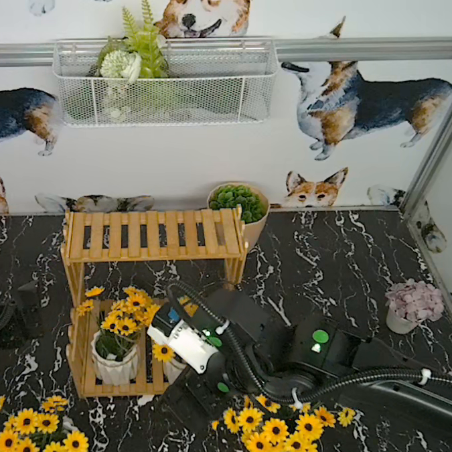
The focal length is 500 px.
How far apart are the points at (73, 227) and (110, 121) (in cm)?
22.8
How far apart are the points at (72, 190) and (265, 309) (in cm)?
54.7
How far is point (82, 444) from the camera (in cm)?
73.0
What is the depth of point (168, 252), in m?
0.797
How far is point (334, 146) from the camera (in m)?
1.143
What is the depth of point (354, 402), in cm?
48.5
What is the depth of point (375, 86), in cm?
102.9
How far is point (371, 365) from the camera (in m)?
0.481
